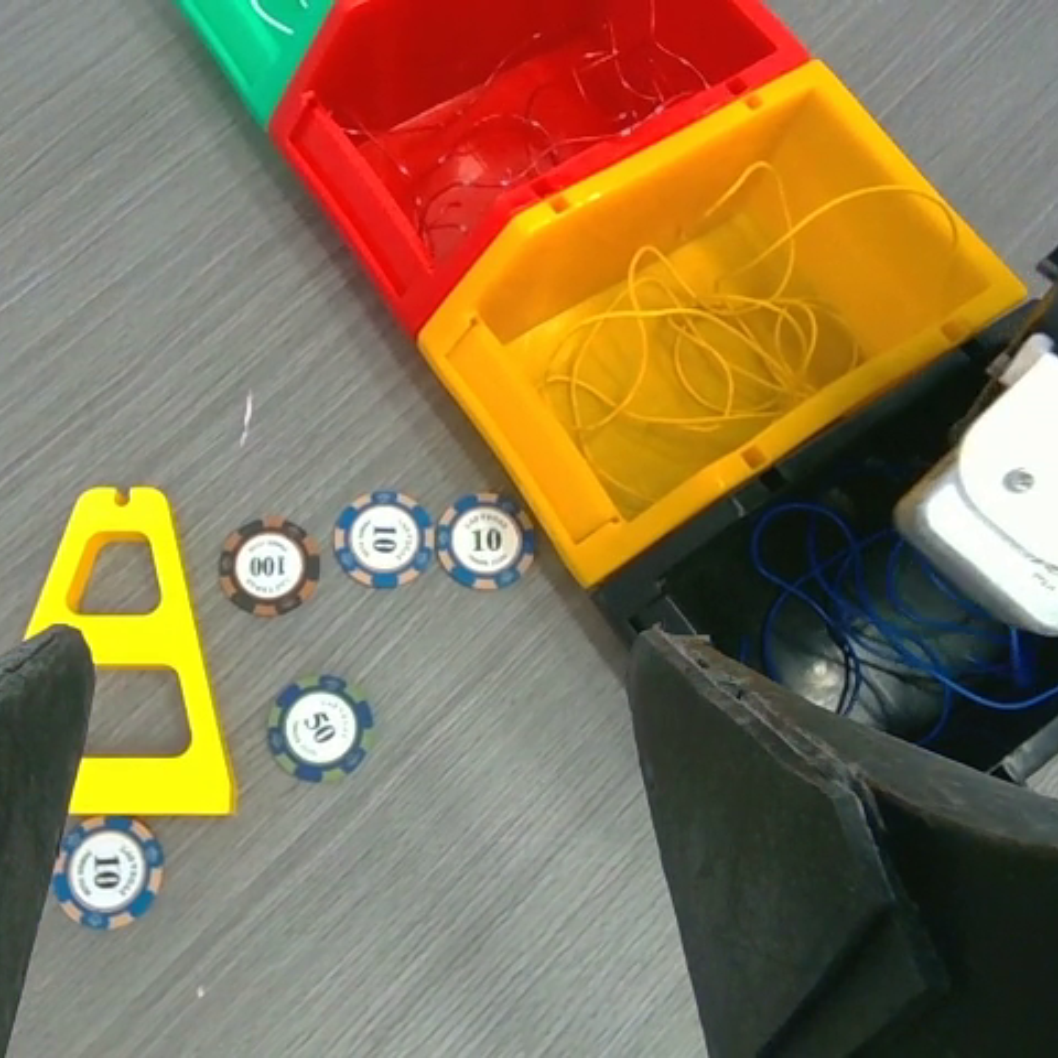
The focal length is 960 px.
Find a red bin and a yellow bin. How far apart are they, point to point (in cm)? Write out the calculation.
Red bin: pixel (459, 109), depth ≈ 44.3 cm
Yellow bin: pixel (699, 303), depth ≈ 41.4 cm
Gap across the image ≈ 14.2 cm
Depth gap = 44.3 - 41.4 = 2.9 cm
Straight-line distance = √(gap across the image² + depth gap²) = √(14.2² + 2.9²) = 14.5 cm
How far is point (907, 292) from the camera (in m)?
0.355
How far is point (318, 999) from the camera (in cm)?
33.6
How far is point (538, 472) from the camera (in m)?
0.351
